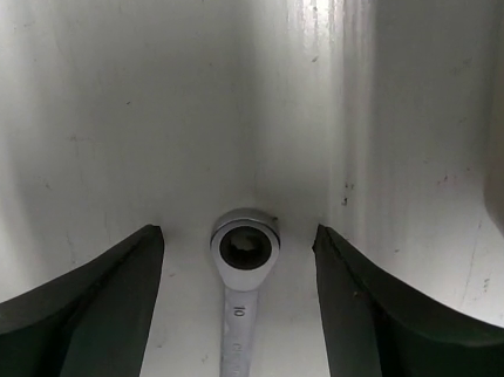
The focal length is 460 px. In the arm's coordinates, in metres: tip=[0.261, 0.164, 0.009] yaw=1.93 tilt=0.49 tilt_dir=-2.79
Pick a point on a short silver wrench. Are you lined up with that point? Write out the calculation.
Short silver wrench: at (237, 301)
Going straight down, the gripper lands at: (237, 237)
Offset right in the image: about 0.000 m
Offset up in the image: about -0.026 m
Image right, in the arm's axes = (cos(yaw), sin(yaw)) = (cos(1.93), sin(1.93)) = (-0.352, 0.936)
Image up, in the arm's axes = (-sin(yaw), cos(yaw)) = (-0.936, -0.352)
Move = offset right * image right + offset up * image up = 0.000 * (-0.352, 0.936) + (-0.026) * (-0.936, -0.352) = (0.024, 0.009) m
New position = tip + move = (0.261, 0.164) + (0.024, 0.009) = (0.285, 0.173) m
Distance to move = sqrt(0.024^2 + 0.009^2) = 0.026 m
Lined up (within 0.02 m)? 0.026 >= 0.02, so no
